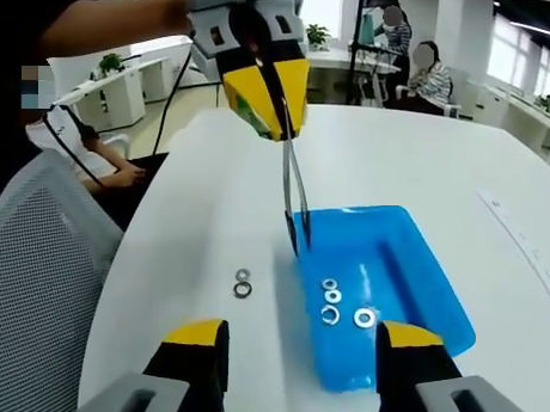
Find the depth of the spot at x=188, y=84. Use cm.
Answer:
about 413.1cm
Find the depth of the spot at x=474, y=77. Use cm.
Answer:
about 279.1cm
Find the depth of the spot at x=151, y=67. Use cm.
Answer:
about 324.7cm
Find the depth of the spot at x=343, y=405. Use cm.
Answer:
about 14.5cm
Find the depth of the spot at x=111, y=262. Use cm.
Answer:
about 28.6cm
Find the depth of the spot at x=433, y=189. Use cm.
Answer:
about 36.3cm
